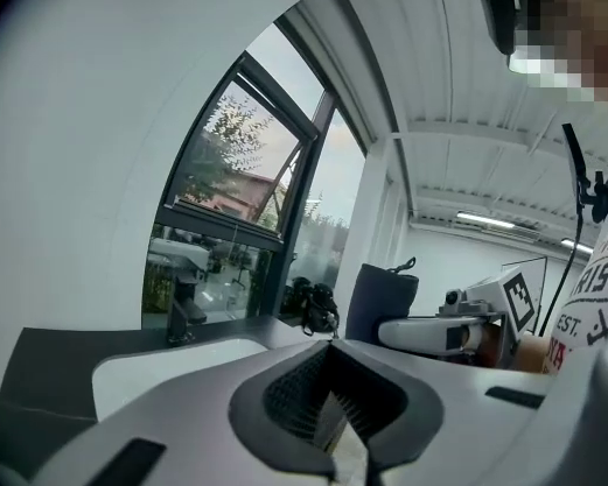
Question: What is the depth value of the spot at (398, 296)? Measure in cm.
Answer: Depth: 13.3 cm.

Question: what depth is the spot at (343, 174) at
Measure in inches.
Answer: I'd estimate 72.9 in.

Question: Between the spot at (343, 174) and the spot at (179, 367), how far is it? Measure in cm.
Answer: Somewhere around 199.4 cm.

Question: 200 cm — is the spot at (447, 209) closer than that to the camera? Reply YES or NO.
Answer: NO

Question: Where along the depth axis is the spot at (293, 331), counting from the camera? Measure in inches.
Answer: Looks like 26.0 in.

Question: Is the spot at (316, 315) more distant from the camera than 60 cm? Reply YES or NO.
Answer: YES

